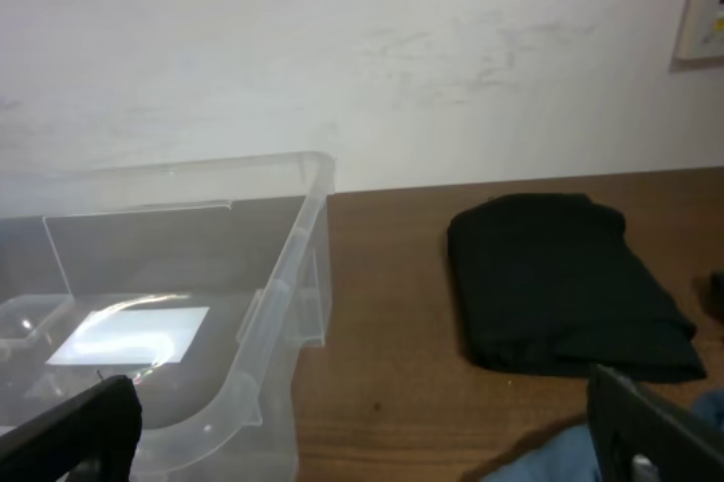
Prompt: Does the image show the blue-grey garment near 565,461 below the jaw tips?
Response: Yes.

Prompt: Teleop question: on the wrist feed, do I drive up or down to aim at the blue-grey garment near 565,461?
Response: The gripper should go down.

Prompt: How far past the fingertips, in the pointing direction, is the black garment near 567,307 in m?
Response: 0.205 m along the approach axis.

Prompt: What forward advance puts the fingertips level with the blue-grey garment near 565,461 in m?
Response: The blue-grey garment near 565,461 is 0.087 m ahead.

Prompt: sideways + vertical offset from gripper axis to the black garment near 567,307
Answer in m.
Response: It's 0.167 m right and 0.111 m down.

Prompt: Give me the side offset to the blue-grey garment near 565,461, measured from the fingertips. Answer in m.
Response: Looks like 0.115 m right.

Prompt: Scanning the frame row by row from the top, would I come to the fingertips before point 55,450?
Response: Yes.

